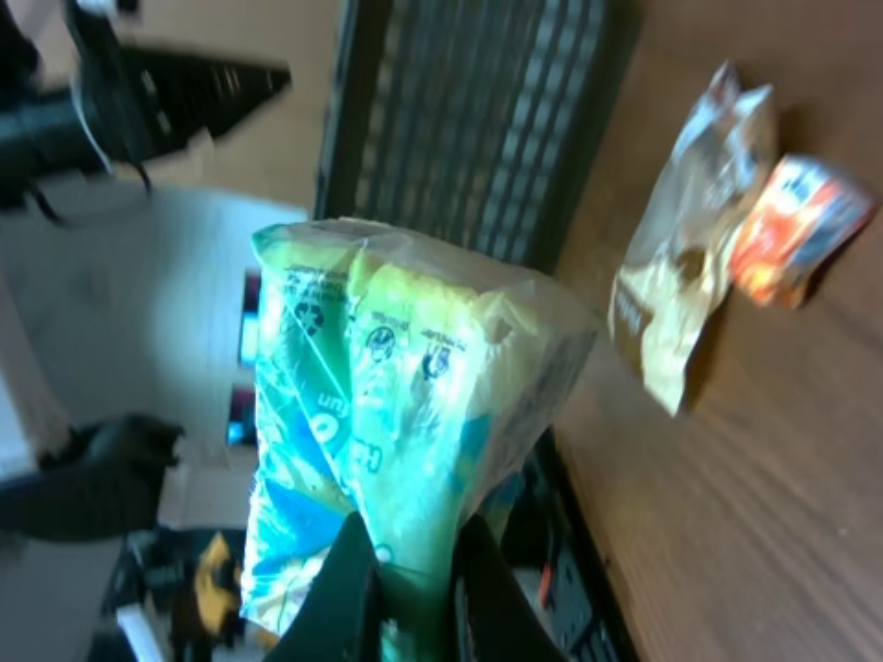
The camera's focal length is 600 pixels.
Prompt: Camera-to-small orange snack packet range?
1. 32 cm
2. 52 cm
Response: 1

Prompt: How wide is the small orange snack packet, for grasping purposes?
1. 8 cm
2. 14 cm
3. 5 cm
Response: 3

